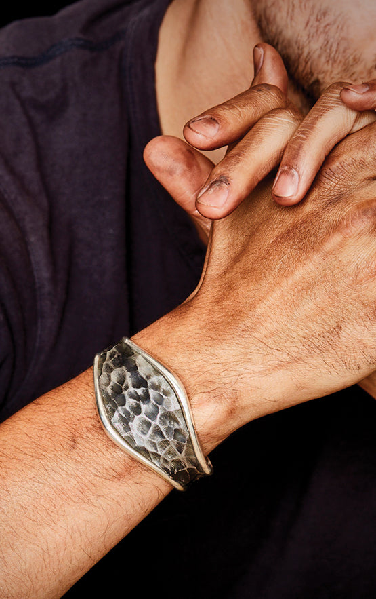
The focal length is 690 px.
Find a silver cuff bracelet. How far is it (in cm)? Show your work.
Location: (148, 413)
Edge pixels: (106, 349), (192, 481)
Span in pixels = sqrt((192 - 106)^2 + (481 - 349)^2) = 158 px
Actual span ≈ 6.2 cm
Depth = focal length * actual span / span in pixels = 690 * 6.2 / 158 = 27.1 cm
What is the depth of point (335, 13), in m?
0.331
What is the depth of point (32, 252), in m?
0.379
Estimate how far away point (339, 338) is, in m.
0.281
